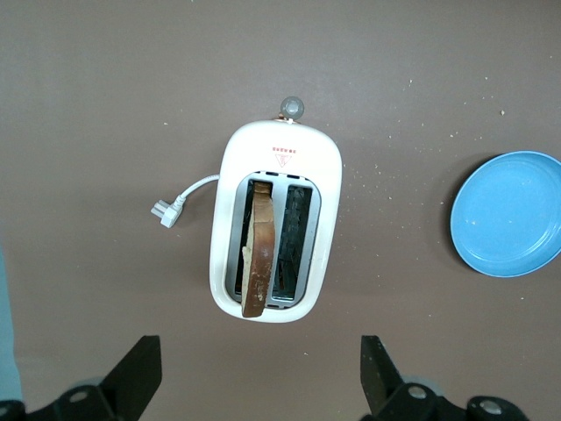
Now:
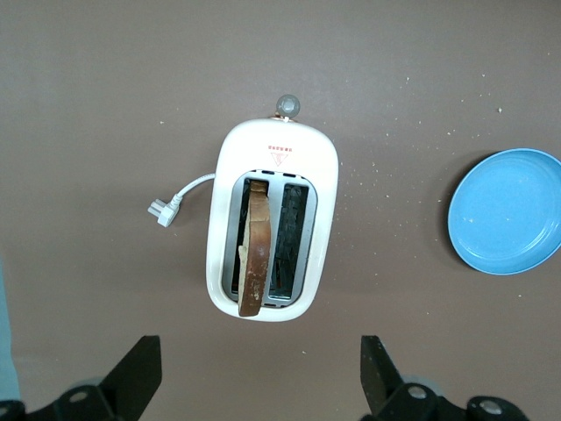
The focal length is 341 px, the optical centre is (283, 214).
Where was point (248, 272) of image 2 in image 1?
[252, 273]
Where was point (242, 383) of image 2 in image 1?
[244, 384]
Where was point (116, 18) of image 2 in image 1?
[121, 20]
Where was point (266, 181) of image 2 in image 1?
[270, 183]
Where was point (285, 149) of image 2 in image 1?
[289, 151]
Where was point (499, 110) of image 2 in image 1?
[501, 112]
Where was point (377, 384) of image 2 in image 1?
on the gripper
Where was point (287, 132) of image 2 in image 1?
[292, 134]
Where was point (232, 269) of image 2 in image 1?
[236, 270]
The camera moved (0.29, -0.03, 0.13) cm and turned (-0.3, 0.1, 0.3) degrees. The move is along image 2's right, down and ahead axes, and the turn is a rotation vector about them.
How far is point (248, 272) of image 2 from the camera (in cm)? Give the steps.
In image 1: (252, 273)
Lens distortion: small
Without the rotation = (252, 273) rotated by (0.3, -0.1, -0.3) degrees = (252, 271)
Shift in x = 252 - 248 = 4 px, too small to triangulate
Estimated depth ≈ 28.7 cm
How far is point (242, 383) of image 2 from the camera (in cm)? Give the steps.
In image 1: (244, 384)
Lens distortion: small
Without the rotation = (244, 384) rotated by (0.3, -0.1, -0.3) degrees = (244, 382)
Shift in x = 244 - 242 = 2 px, too small to triangulate
Estimated depth ≈ 58.7 cm
